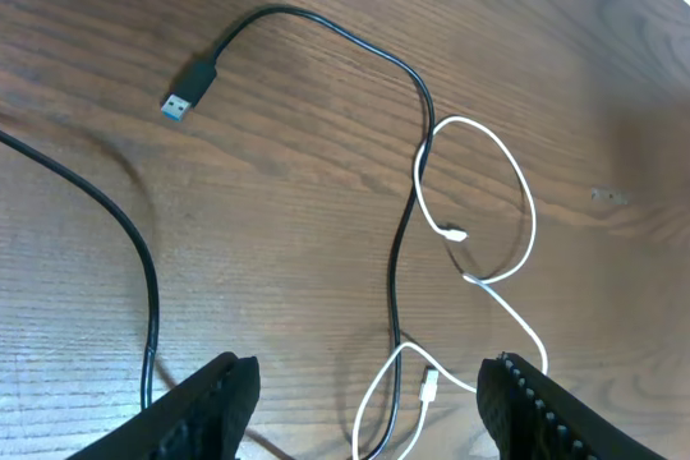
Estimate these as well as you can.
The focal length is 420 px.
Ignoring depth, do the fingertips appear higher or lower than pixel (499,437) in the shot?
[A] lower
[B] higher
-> [B] higher
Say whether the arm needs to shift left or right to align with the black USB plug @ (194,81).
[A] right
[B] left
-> [B] left
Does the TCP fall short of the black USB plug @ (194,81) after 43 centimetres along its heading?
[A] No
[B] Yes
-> [A] No
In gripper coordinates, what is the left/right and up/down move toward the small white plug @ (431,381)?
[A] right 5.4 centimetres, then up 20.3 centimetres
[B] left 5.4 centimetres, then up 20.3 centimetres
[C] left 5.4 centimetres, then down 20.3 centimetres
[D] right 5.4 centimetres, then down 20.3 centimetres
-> [D] right 5.4 centimetres, then down 20.3 centimetres
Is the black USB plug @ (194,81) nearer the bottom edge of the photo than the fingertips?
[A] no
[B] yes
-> [A] no
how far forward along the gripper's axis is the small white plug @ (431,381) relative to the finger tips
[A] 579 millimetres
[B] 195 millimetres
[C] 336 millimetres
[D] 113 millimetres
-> [B] 195 millimetres
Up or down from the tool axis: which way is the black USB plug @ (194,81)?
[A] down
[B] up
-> [B] up
